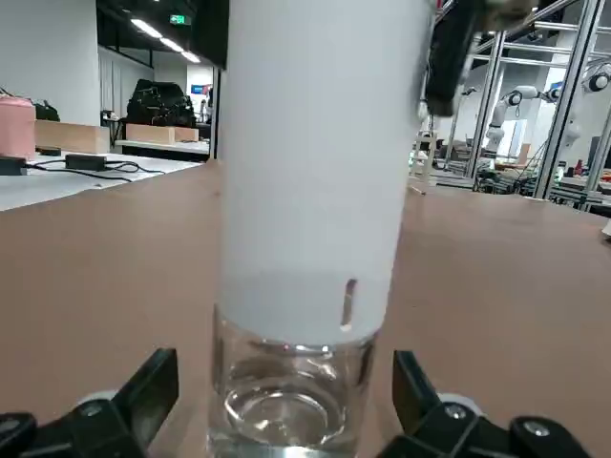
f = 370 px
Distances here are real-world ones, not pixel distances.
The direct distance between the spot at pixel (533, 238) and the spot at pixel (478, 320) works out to 42.8 cm.
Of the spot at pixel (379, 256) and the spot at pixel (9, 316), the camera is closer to the spot at pixel (379, 256).
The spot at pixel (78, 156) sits 92.9 cm from the camera.
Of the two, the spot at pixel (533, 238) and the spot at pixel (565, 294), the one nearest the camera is the spot at pixel (565, 294).
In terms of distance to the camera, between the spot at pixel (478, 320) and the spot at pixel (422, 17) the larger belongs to the spot at pixel (478, 320).
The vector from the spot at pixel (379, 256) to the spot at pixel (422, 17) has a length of 6.6 cm.
